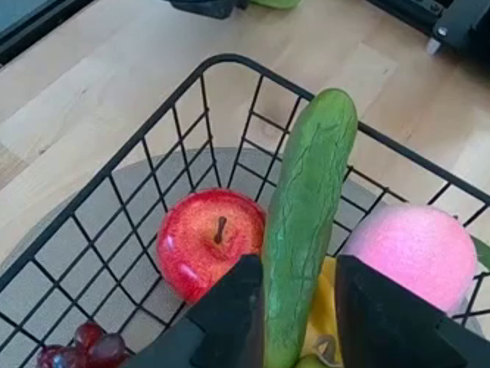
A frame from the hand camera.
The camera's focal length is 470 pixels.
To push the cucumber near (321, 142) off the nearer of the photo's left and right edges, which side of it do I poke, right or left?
Left
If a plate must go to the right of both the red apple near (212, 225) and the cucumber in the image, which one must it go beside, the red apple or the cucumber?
The cucumber
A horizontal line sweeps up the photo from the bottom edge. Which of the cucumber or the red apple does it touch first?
The red apple
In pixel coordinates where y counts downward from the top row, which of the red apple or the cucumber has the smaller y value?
The cucumber
